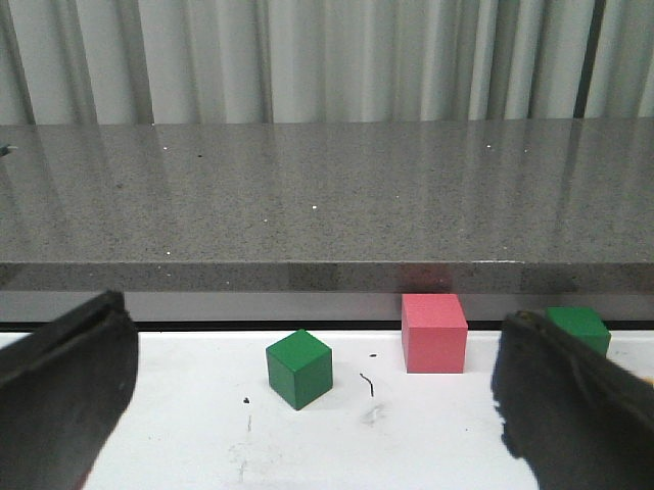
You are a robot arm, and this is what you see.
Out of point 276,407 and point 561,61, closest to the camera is point 276,407.
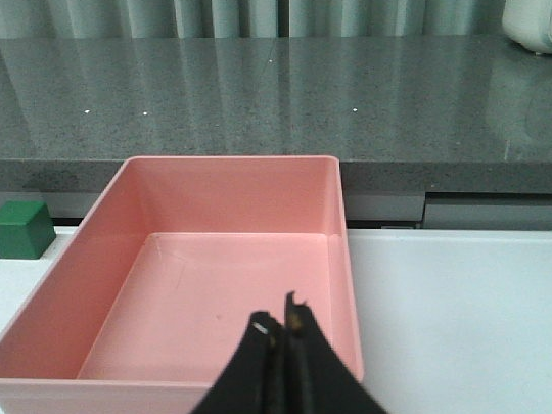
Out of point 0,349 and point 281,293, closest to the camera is point 0,349.
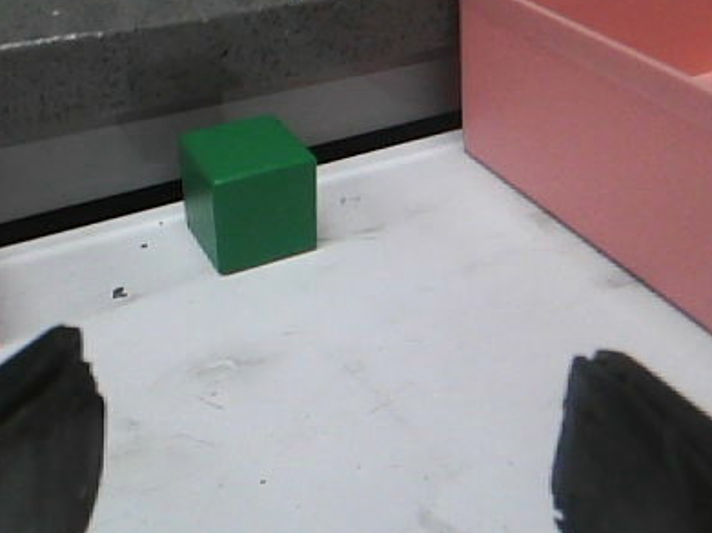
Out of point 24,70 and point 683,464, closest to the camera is point 683,464.
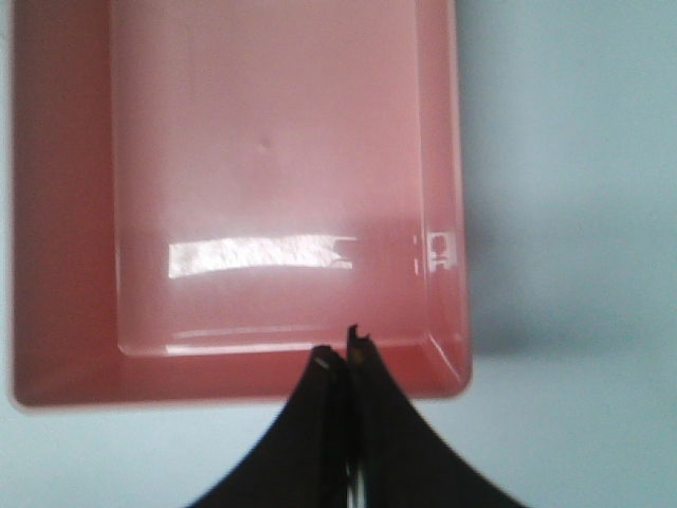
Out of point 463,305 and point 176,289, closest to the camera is point 463,305.
